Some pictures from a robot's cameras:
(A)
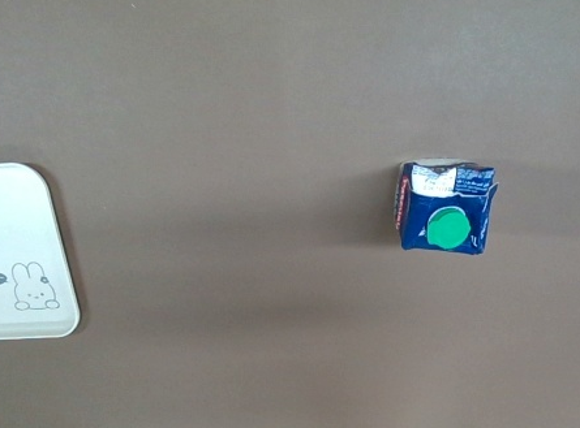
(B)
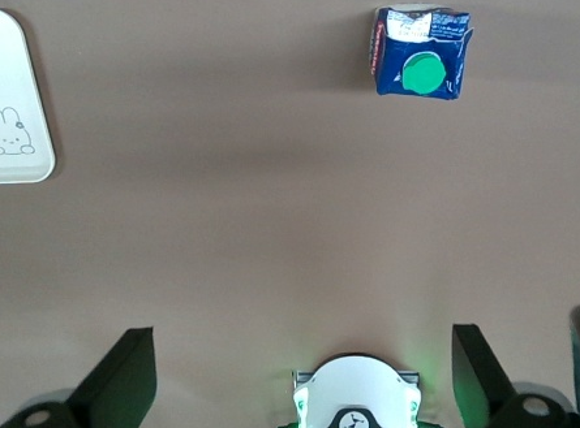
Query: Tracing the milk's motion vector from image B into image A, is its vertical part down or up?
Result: down
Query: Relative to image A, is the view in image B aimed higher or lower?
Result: lower
